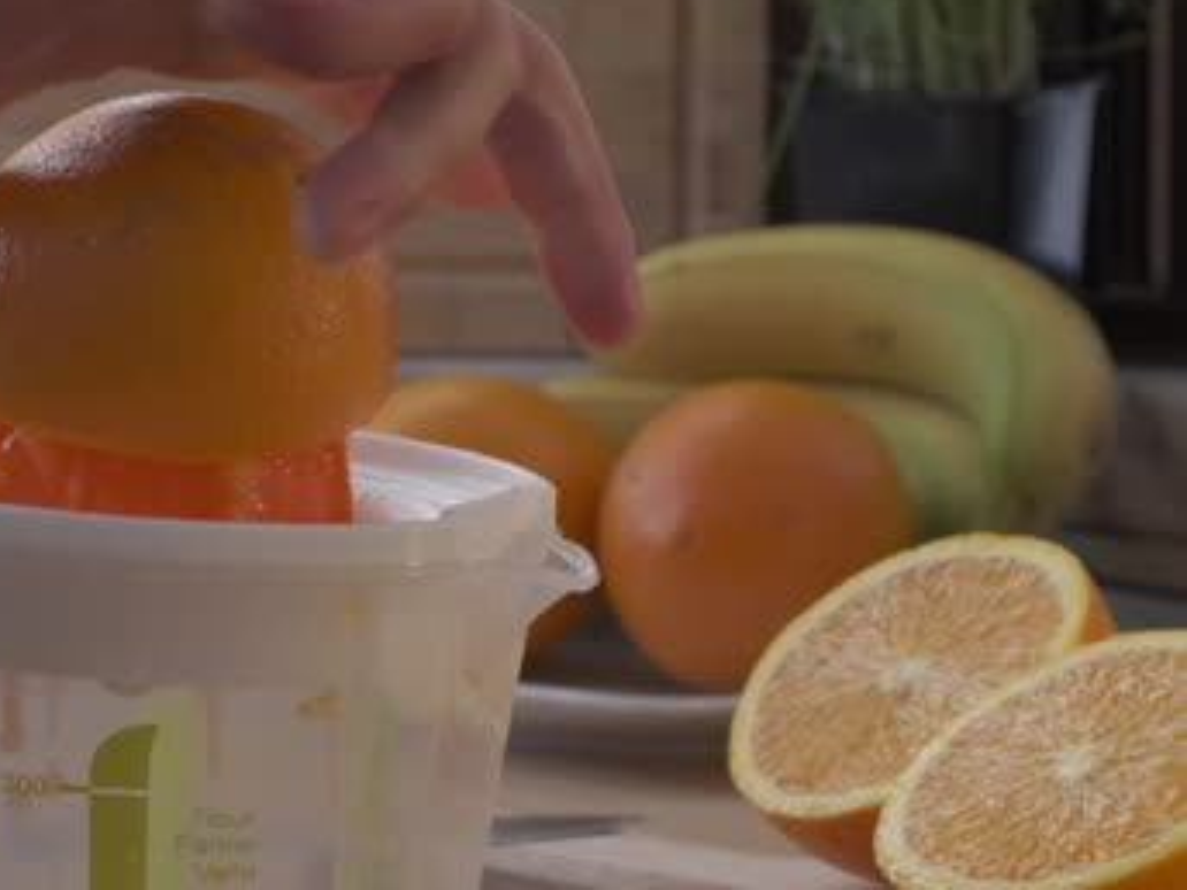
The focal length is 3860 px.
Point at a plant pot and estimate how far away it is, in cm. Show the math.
Location: (954, 167)
Edge pixels: (791, 150), (1088, 181)
Apparent size = sqrt((1088 - 791)^2 + (181 - 150)^2) = 299 px
True size ≈ 10.0 cm
Depth = focal length * true size / apparent size = 3860 * 10.0 / 299 = 129.1 cm
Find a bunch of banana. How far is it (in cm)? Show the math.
Location: (881, 357)
Edge pixels: (646, 294), (1116, 412)
Apparent size = sqrt((1116 - 646)^2 + (412 - 294)^2) = 485 px
True size ≈ 14.4 cm
Depth = focal length * true size / apparent size = 3860 * 14.4 / 485 = 114.6 cm
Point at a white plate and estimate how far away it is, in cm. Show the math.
Location: (612, 701)
Edge pixels: (522, 688), (726, 722)
Apparent size = sqrt((726 - 522)^2 + (722 - 688)^2) = 207 px
True size ≈ 5.0 cm
Depth = focal length * true size / apparent size = 3860 * 5.0 / 207 = 93.2 cm
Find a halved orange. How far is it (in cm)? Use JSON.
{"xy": [157, 322], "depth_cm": 58.9}
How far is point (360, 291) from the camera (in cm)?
61.0
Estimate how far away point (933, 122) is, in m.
1.280
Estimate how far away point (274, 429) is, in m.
0.596
